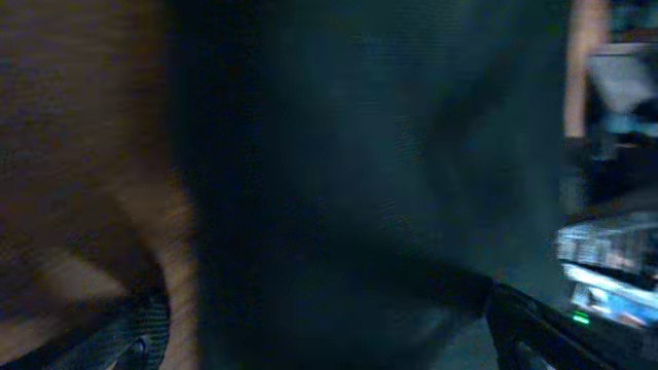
Question: How far does the black fabric @ (359, 176) lie from the point of view of this shot in cm? A rough figure will do.
Answer: about 12 centimetres

Question: For the surface at (414, 59) and the surface at (294, 215), which is farther from the camera?
Answer: the surface at (414, 59)

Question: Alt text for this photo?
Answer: A dim, blurry close-up of dark fabric on a brown surface, with dark gripper tips at the bottom edge.

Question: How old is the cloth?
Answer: The photo can't show its age.

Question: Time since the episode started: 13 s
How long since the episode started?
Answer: 13 seconds

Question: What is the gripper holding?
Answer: It's not clear that it's holding anything, though its tips are close to the dark fabric.

